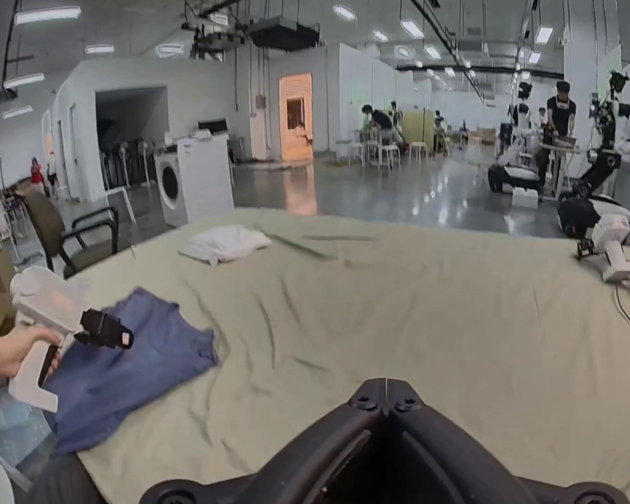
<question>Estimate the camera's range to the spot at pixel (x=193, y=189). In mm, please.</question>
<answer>About 2675 mm</answer>
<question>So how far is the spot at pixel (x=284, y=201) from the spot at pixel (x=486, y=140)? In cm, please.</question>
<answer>About 556.3 cm</answer>
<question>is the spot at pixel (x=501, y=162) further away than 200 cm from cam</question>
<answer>Yes</answer>
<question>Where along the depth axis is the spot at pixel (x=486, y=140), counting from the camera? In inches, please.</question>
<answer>About 246.2 in</answer>
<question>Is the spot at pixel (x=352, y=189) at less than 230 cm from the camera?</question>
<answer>No</answer>
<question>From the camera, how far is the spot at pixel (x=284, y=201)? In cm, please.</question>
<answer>About 379.8 cm</answer>
